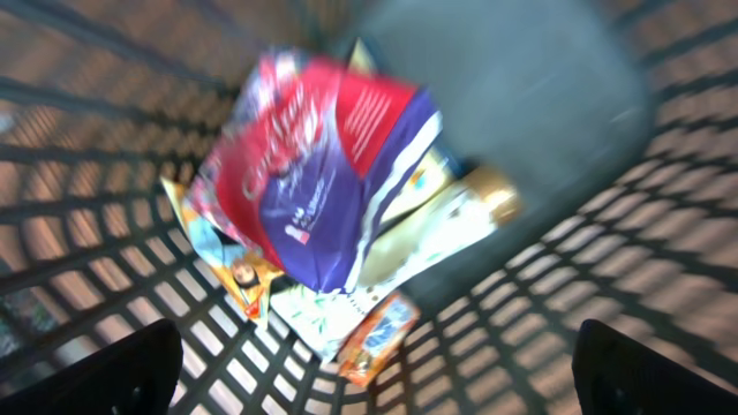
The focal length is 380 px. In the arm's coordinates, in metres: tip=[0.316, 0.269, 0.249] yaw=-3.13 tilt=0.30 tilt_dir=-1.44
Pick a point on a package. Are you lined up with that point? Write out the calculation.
Package: at (383, 330)
Where the gripper would land: (377, 233)
Gap right in the picture ≈ 0.005 m
Gap up in the picture ≈ -0.089 m
Picture right, in the arm's axes = (cos(yaw), sin(yaw)) = (cos(-3.13), sin(-3.13)) = (-1.000, -0.012)
Picture up, in the arm's axes = (-sin(yaw), cos(yaw)) = (0.012, -1.000)
Move = gap right × picture right + gap up × picture up = 0.005 × (-1.000, -0.012) + (-0.089) × (0.012, -1.000) = (-0.006, 0.089) m
New position = tip + move = (0.316, 0.269) + (-0.006, 0.089) = (0.310, 0.358) m
Distance to move = √((-0.006)² + 0.089²) = 0.089 m
Lined up (within 0.02 m)? 0.089 ≥ 0.02, so no
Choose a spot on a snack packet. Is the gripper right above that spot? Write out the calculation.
Snack packet: at (245, 272)
Where the gripper would land: (377, 233)
Gap right in the picture ≈ -0.094 m
Gap up in the picture ≈ -0.039 m
Picture right, in the arm's axes = (cos(yaw), sin(yaw)) = (cos(-3.13), sin(-3.13)) = (-1.000, -0.012)
Picture up, in the arm's axes = (-sin(yaw), cos(yaw)) = (0.012, -1.000)
Move = gap right × picture right + gap up × picture up = -0.094 × (-1.000, -0.012) + (-0.039) × (0.012, -1.000) = (0.094, 0.040) m
New position = tip + move = (0.316, 0.269) + (0.094, 0.040) = (0.410, 0.309) m
Distance to move = √(0.094² + 0.040²) = 0.102 m
Lined up (within 0.02 m)? 0.102 ≥ 0.02, so no
